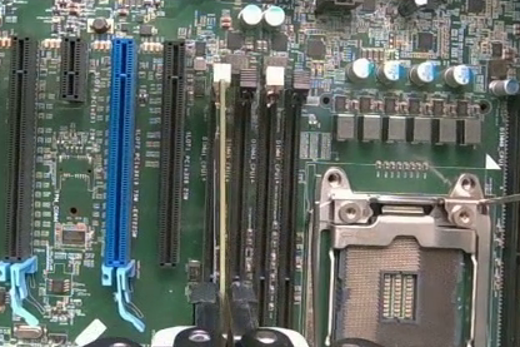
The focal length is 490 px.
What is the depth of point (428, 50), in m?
0.205
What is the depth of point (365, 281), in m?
0.202
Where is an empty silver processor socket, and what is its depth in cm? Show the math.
Location: (400, 279)
Endpoints: (329, 270), (490, 278)
Apparent span = sqrt((490 - 329)^2 + (278 - 270)^2) = 161 px
Real span: about 6.8 cm
Depth = focal length * real span / apparent span = 490 * 6.8 / 161 = 20.7 cm
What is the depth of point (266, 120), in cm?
20.2
